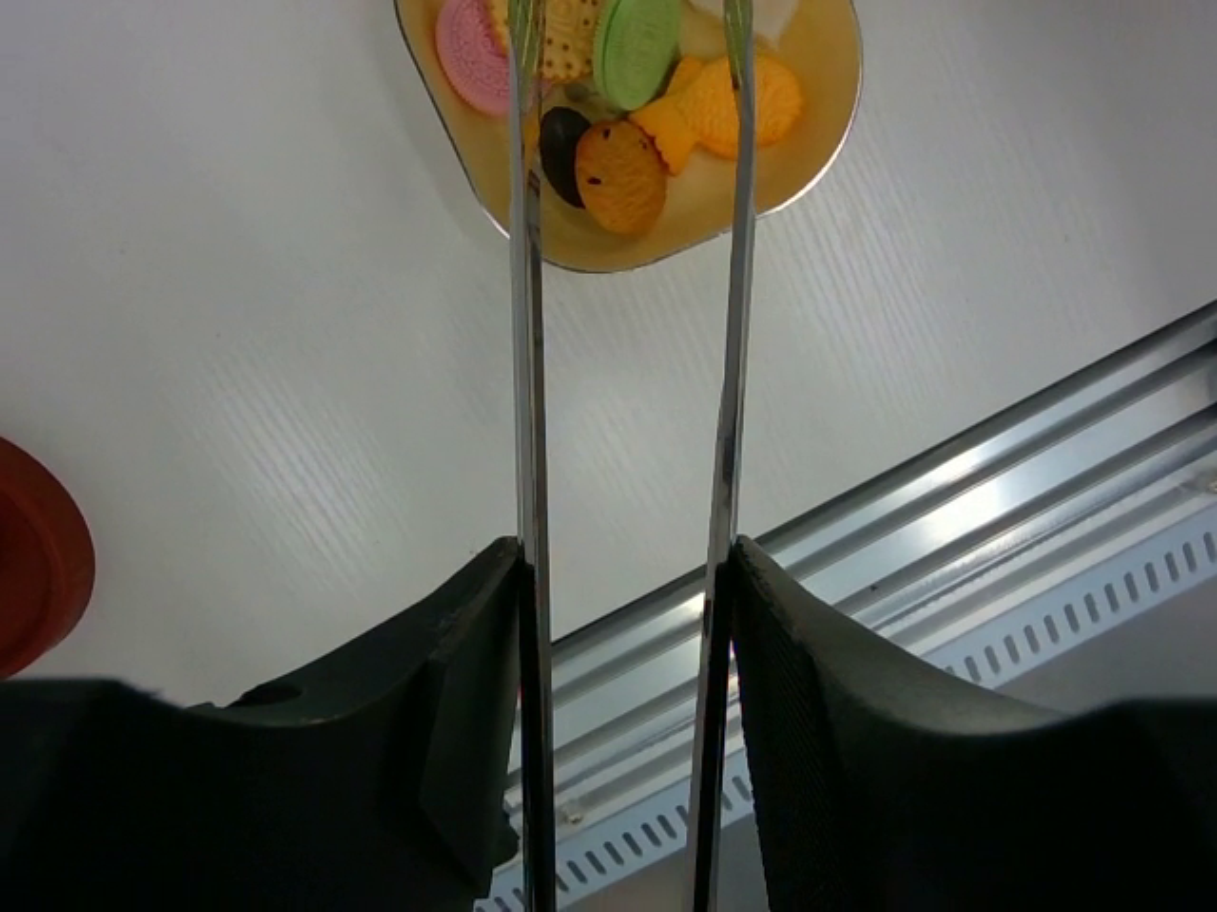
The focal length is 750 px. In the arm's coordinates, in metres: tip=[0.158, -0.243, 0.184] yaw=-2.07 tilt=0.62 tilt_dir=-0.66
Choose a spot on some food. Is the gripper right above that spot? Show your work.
Food: pixel (618, 170)
Where the gripper would land: (579, 397)
Error right in the picture ≈ 0.014 m
Error up in the picture ≈ 0.087 m
Picture right, in the arm's axes = (cos(yaw), sin(yaw)) = (cos(-2.07), sin(-2.07)) = (-0.479, -0.878)
Picture up, in the arm's axes = (-sin(yaw), cos(yaw)) = (0.878, -0.479)
Move = error right × picture right + error up × picture up = 0.014 × (-0.479, -0.878) + 0.087 × (0.878, -0.479) = (0.070, -0.054) m
Target = tip + move = (0.158, -0.243) + (0.070, -0.054) = (0.228, -0.297) m
Length of the move = √(0.070² + (-0.054)²) = 0.088 m
Lined up (within 0.02 m)? 0.088 ≥ 0.02, so no
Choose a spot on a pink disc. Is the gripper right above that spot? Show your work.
Pink disc: pixel (470, 56)
Where the gripper would land: (579, 397)
Error right in the picture ≈ -0.037 m
Error up in the picture ≈ 0.124 m
Picture right, in the arm's axes = (cos(yaw), sin(yaw)) = (cos(-2.07), sin(-2.07)) = (-0.479, -0.878)
Picture up, in the arm's axes = (-sin(yaw), cos(yaw)) = (0.878, -0.479)
Move = error right × picture right + error up × picture up = -0.037 × (-0.479, -0.878) + 0.124 × (0.878, -0.479) = (0.127, -0.027) m
Target = tip + move = (0.158, -0.243) + (0.127, -0.027) = (0.285, -0.270) m
Length of the move = √(0.127² + (-0.027)²) = 0.130 m
Lined up (within 0.02 m)? 0.130 ≥ 0.02, so no
